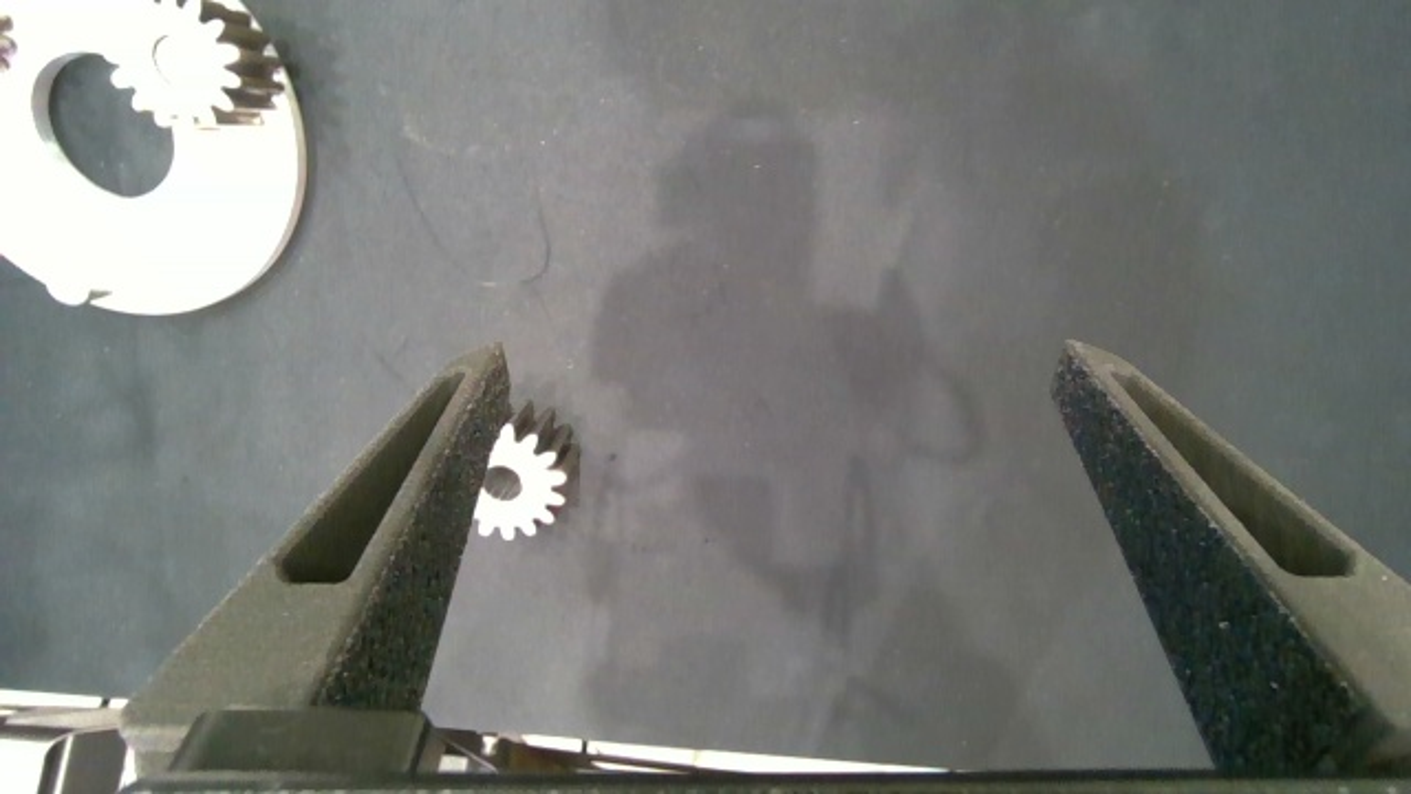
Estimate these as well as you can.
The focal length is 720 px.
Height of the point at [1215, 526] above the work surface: 0.210 metres
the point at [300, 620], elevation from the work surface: 0.225 metres
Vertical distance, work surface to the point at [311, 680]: 0.231 metres
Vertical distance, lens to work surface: 0.285 metres
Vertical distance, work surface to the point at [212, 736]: 0.237 metres
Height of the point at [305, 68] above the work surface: 0.000 metres
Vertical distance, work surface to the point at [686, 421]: 0.000 metres
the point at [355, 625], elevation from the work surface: 0.225 metres
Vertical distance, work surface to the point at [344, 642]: 0.227 metres
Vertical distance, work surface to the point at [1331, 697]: 0.229 metres
